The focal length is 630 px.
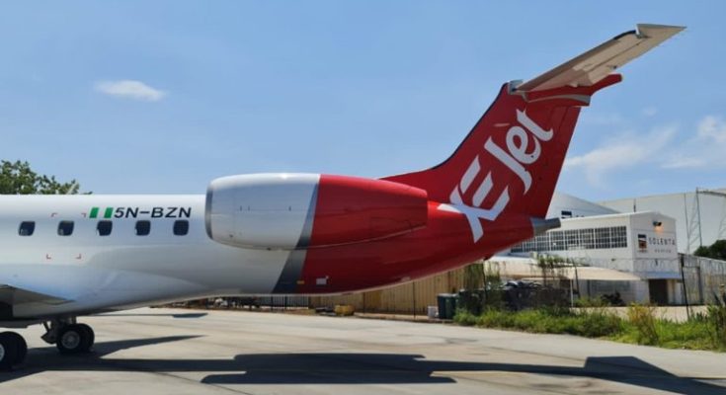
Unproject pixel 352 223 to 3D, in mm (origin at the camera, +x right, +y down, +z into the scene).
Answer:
(-228, 548, 13281)

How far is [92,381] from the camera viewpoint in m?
11.7

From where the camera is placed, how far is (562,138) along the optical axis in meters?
14.2

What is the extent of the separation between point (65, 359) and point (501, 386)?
10.4 metres

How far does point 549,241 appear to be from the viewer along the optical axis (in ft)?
207

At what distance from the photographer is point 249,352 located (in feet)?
54.0

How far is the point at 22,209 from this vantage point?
49.3 ft

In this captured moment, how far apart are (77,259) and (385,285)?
7052 millimetres

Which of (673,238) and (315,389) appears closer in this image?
(315,389)

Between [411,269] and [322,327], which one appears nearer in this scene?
[411,269]

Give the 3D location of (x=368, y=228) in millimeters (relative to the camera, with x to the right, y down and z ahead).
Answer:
(125, 655, 13359)

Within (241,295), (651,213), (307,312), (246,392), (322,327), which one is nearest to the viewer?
(246,392)

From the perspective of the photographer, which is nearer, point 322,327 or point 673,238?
point 322,327

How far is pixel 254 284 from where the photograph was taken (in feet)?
47.2

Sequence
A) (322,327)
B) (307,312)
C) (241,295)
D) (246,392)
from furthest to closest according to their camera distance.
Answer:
1. (307,312)
2. (322,327)
3. (241,295)
4. (246,392)

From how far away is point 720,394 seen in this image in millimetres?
10305

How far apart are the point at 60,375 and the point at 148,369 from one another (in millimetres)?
1678

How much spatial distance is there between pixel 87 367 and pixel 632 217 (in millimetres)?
50519

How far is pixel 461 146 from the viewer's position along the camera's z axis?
48.4ft

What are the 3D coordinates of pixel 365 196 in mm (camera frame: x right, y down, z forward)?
(62, -31, 13305)

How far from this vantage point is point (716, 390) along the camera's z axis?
10.7m

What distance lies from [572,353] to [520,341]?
311 centimetres

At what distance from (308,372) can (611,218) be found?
163ft
